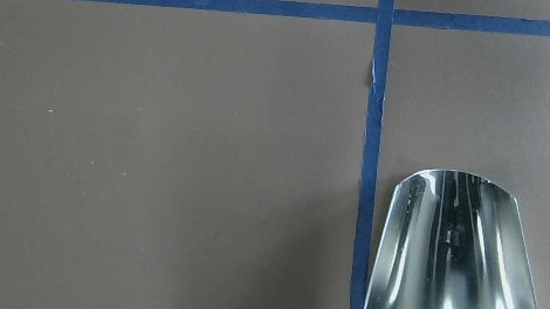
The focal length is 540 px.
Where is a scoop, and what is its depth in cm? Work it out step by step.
Pixel: (448, 293)
Opposite edges: (368, 287), (533, 287)
Size in pixels = 533 - 368 = 165 px
Actual size ≈ 9.4 cm
Distance from the camera = focal length * actual size / size in pixels = 540 * 9.4 / 165 = 30.8 cm
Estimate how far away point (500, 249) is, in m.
0.313
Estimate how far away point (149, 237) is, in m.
0.350
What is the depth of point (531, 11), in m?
0.342
